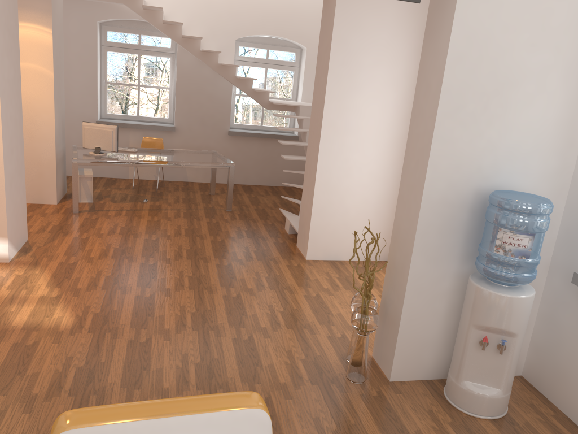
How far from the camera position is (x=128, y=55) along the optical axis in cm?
1043

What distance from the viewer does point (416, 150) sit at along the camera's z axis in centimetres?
340

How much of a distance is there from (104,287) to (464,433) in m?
3.29

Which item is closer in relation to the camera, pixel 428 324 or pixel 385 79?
pixel 428 324

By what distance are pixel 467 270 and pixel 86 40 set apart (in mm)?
7418

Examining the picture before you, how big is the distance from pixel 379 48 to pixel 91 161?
3984 millimetres

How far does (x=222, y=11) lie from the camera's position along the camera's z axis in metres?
8.64

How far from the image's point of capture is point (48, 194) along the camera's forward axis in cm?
704

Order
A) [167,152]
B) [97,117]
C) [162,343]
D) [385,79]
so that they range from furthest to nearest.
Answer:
[97,117] → [167,152] → [385,79] → [162,343]

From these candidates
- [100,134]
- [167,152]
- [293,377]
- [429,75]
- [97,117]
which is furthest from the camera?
[97,117]

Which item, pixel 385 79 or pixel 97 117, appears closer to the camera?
pixel 385 79

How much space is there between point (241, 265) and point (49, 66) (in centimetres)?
379

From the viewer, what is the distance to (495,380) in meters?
3.32

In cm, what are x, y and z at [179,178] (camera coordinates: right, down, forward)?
(-204, -72, 929)

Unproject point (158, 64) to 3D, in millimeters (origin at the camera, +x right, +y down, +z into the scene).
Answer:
(-2757, -3223, 10605)

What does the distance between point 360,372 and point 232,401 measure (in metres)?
1.59

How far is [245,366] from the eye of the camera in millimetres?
3669

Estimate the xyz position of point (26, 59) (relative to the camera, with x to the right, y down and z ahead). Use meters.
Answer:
(-3.41, -2.05, 6.51)

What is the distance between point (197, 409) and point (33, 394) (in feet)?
5.22

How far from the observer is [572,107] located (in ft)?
11.0

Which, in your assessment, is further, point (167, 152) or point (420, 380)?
point (167, 152)

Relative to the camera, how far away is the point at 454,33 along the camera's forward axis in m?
3.02

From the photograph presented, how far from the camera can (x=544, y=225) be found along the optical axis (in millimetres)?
3041
